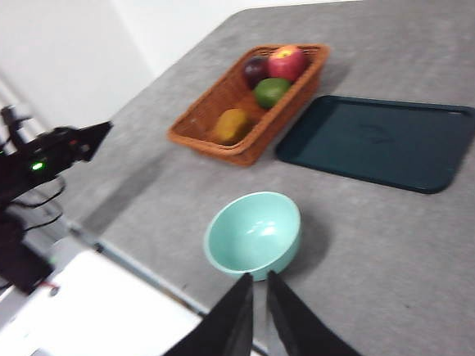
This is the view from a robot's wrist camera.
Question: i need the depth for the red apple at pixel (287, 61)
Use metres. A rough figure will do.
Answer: around 0.65 metres

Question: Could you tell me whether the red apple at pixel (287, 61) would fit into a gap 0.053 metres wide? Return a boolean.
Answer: false

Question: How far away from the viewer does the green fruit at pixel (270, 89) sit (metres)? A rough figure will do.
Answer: around 0.64 metres

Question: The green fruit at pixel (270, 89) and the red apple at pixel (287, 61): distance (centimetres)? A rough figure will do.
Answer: around 6 centimetres

